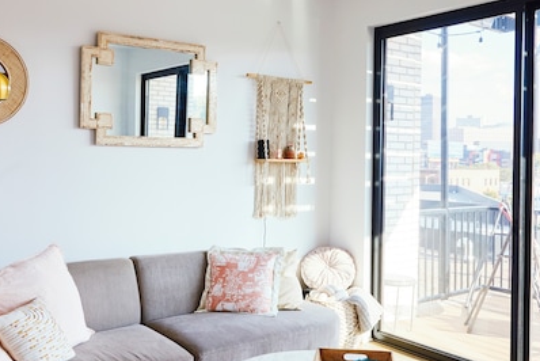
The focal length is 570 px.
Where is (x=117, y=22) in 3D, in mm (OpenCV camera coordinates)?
(-932, -966, 3408)

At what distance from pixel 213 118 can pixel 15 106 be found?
1.27 meters

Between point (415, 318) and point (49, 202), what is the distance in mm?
2642

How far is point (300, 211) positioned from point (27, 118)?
210 cm

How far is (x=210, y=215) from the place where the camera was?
3.89 m

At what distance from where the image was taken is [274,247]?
3.88 meters

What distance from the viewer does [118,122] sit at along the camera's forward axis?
343cm

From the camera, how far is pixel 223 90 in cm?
390

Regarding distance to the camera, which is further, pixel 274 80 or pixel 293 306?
pixel 274 80

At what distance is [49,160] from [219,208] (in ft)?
3.91

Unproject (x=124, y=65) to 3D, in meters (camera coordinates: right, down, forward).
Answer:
(-0.89, -0.70, 3.43)

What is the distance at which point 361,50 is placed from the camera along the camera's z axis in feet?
14.1

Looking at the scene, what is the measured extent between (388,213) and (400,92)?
91 centimetres

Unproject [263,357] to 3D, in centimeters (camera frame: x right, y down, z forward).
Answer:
(-3, 81, 264)

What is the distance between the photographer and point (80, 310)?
2864 mm

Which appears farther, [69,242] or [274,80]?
[274,80]

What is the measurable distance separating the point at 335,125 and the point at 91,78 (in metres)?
1.99

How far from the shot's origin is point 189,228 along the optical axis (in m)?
3.78

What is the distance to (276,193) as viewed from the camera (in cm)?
419

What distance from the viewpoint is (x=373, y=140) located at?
4.30m

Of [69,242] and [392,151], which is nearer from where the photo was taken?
[69,242]
